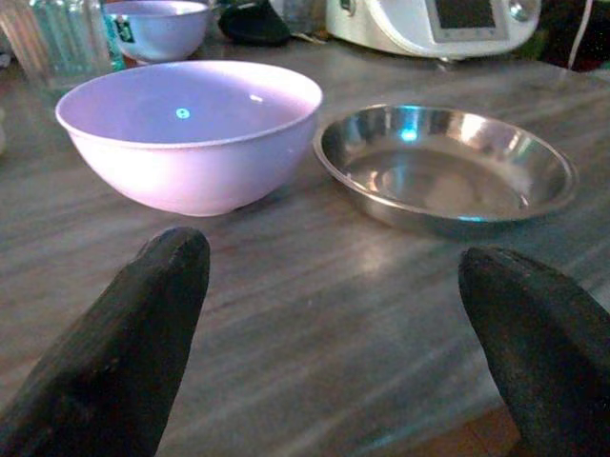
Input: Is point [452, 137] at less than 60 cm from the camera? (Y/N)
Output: Y
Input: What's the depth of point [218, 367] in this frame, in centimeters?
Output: 16 cm
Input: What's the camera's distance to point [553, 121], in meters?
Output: 0.37 m
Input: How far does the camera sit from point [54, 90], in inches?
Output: 12 in
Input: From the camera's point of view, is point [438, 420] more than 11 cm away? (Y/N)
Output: Y
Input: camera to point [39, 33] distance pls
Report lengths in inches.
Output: 12 in
